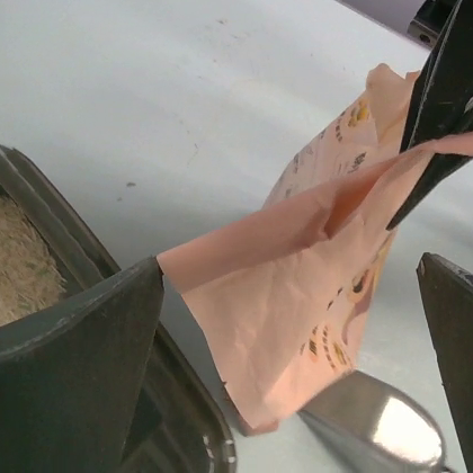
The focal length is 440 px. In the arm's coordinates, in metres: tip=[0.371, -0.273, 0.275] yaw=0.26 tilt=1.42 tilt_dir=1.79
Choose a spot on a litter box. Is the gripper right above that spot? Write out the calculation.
Litter box: at (163, 427)
Going straight down, the gripper lands at: (267, 290)
Gap right in the image ≈ -0.029 m
Gap up in the image ≈ -0.041 m
Image right, in the arm's axes = (cos(yaw), sin(yaw)) = (cos(0.26), sin(0.26)) = (0.966, 0.257)
Image up, in the arm's axes = (-sin(yaw), cos(yaw)) = (-0.257, 0.966)
Move = gap right × image right + gap up × image up = -0.029 × (0.966, 0.257) + (-0.041) × (-0.257, 0.966) = (-0.017, -0.047) m
Goal = tip + move = (0.371, -0.273) + (-0.017, -0.047) = (0.354, -0.320) m
Distance to move = √((-0.017)² + (-0.047)²) = 0.050 m
Lined up (within 0.02 m)? 0.050 ≥ 0.02, so no
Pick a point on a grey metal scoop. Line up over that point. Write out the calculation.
Grey metal scoop: at (368, 422)
Going straight down, the gripper lands at: (267, 290)
Gap right in the image ≈ 0.138 m
Gap up in the image ≈ -0.030 m
Image right, in the arm's axes = (cos(yaw), sin(yaw)) = (cos(0.26), sin(0.26)) = (0.966, 0.257)
Image up, in the arm's axes = (-sin(yaw), cos(yaw)) = (-0.257, 0.966)
Move = gap right × image right + gap up × image up = 0.138 × (0.966, 0.257) + (-0.030) × (-0.257, 0.966) = (0.141, 0.006) m
Goal = tip + move = (0.371, -0.273) + (0.141, 0.006) = (0.512, -0.267) m
Distance to move = √(0.141² + 0.006²) = 0.141 m
Lined up before the move (within 0.02 m)? 0.141 ≥ 0.02, so no
